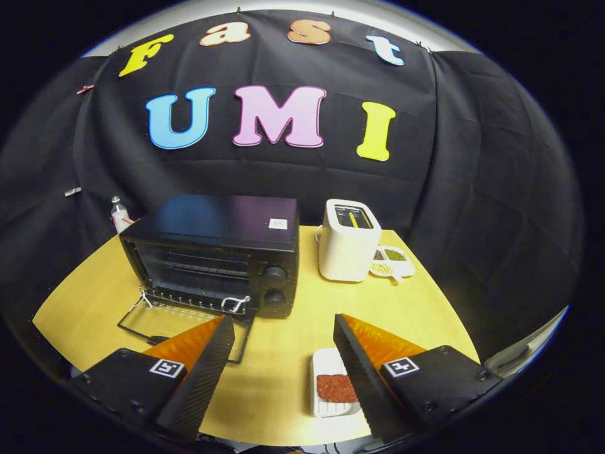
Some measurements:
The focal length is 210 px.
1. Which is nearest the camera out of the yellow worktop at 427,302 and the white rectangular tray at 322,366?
The white rectangular tray is nearer.
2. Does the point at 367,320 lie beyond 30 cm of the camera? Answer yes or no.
Yes.
